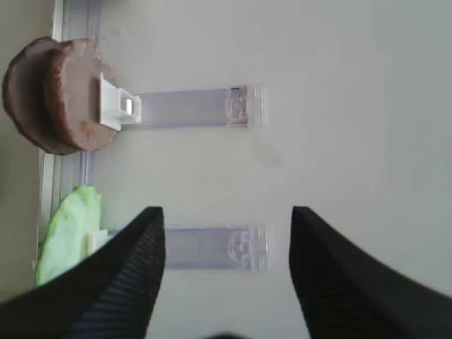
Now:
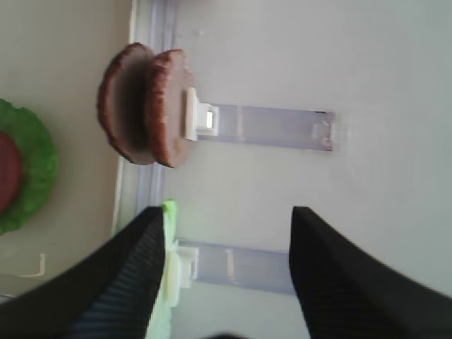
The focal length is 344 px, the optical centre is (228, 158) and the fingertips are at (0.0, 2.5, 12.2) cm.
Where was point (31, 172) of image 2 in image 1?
out of view
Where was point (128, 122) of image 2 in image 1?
[36, 109]
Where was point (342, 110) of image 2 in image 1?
[253, 84]
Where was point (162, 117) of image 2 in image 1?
[60, 96]
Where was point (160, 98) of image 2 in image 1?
[57, 77]
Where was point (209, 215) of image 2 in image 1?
[137, 201]
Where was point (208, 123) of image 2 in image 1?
[128, 110]
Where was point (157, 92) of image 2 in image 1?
[54, 72]
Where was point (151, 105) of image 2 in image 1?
[49, 85]
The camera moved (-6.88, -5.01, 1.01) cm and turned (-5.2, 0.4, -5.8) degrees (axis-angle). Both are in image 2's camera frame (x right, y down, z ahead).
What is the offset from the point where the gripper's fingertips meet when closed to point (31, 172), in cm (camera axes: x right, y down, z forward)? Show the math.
Match in image 1: out of view, so can't triangulate
Depth by eye ≈ 30.9 cm
Right of the camera ≈ -17.5 cm
Down from the camera ≈ 1.2 cm
From the fingertips = (right, down, depth) − fingertips = (-17.5, 1.2, 30.9) − (0.0, 2.5, 12.2) = (-17.5, -1.3, 18.7) cm
Between the fingers? no
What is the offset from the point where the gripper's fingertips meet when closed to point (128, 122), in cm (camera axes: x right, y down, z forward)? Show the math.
Match in image 1: (36, 109)
Lens distortion: small
Corrected for the turn = (36, 109) rotated by (5.2, -0.4, 5.8) degrees = (37, 57)
Parallax in x = 37 − 128 = -91 px
Pixels from centre = 37 − 228 = -191 px
Depth = (focal length × move right − pixels from centre × move ahead) ÷ parallax = (344 × (-6.88) − (-191) × 1.01) ÷ (-91) = (-2366.72 − (-192.91)) ÷ (-91) = -2173.81 ÷ (-91) = 23.9 cm
Right of the camera = (x − centre x) × depth ÷ focal length = (128 − 228) × 23.9 ÷ 344 = -6.9 cm
Down from the camera = (y − centre y) × depth ÷ focal length = (122 − 158) × 23.9 ÷ 344 = -2.5 cm
From the fingertips = (right, down, depth) − fingertips = (-6.9, -2.5, 23.9) − (0.0, 2.5, 12.2) = (-6.9, -5.0, 11.7) cm
Between the fingers? no
